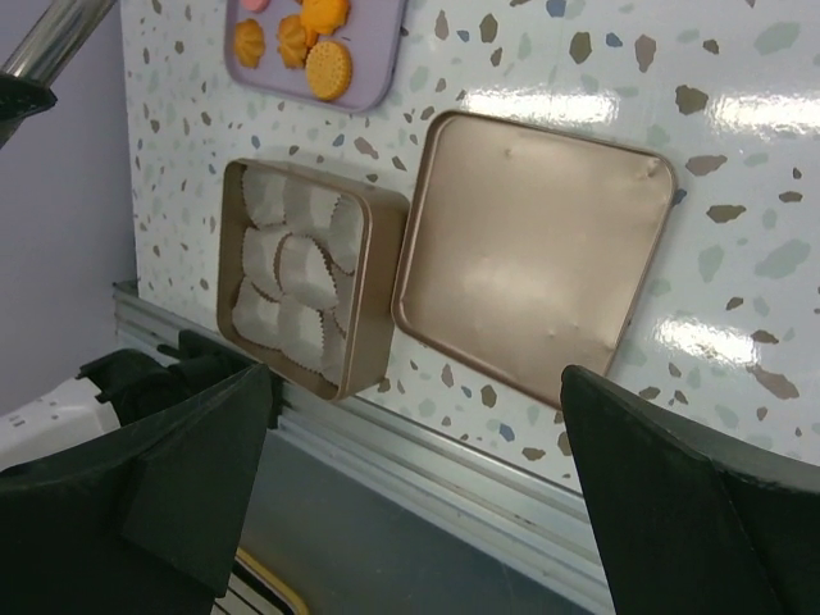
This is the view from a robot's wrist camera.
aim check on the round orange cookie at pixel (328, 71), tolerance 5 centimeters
No
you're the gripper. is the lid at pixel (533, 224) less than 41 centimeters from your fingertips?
Yes
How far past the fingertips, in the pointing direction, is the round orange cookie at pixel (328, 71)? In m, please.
Roughly 0.353 meters
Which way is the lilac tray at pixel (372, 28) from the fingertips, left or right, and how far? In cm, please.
Left: 3.8 centimeters
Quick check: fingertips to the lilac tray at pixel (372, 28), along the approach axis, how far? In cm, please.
Roughly 35.8 centimeters
